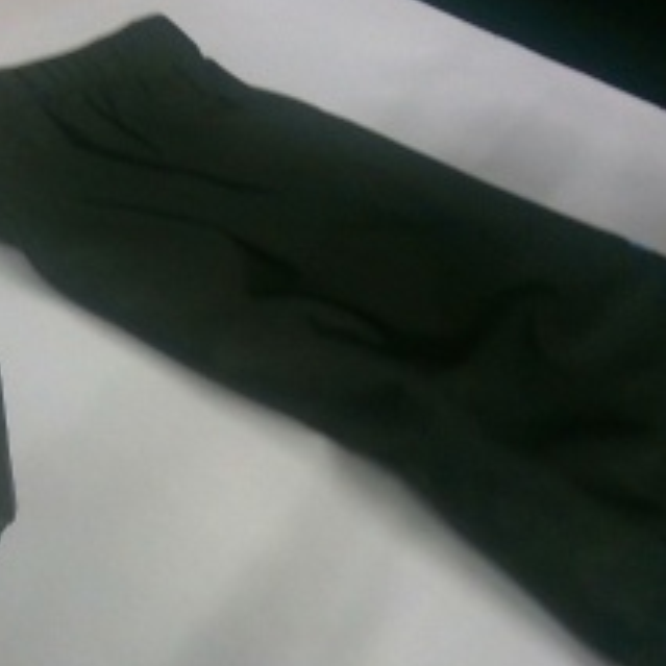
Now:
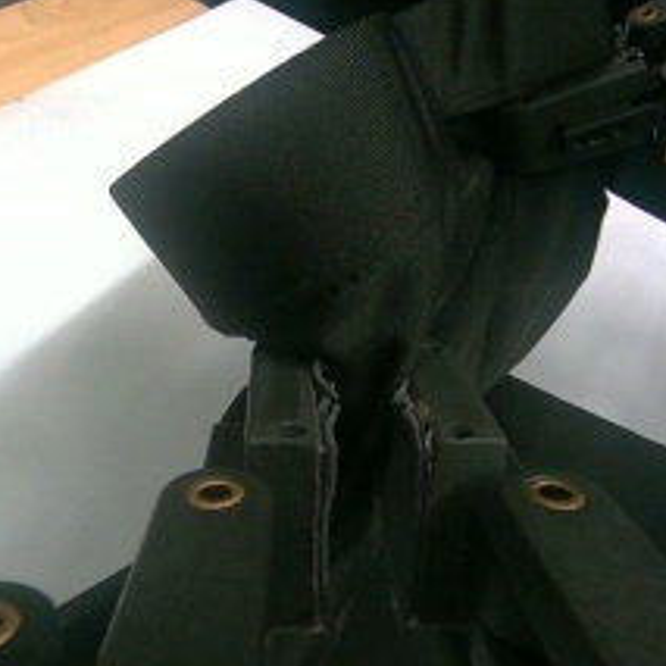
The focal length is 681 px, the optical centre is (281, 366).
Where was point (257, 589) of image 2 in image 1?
on the gripper
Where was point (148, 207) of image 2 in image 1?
moved
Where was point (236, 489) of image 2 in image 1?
on the gripper
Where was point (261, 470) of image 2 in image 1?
on the gripper
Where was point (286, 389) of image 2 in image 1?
on the gripper
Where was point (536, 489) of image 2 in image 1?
on the gripper
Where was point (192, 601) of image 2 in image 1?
on the gripper
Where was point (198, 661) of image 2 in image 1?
on the gripper
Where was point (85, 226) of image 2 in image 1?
hidden
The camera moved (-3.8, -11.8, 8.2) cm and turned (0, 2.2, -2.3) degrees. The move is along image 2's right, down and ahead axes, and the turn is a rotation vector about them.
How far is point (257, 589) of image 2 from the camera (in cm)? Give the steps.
In image 1: it moves with the camera, so can't triangulate
Estimated depth ~ 5.8 cm
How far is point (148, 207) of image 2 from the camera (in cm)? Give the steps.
In image 1: it moved, so can't triangulate
Estimated depth ~ 9.7 cm
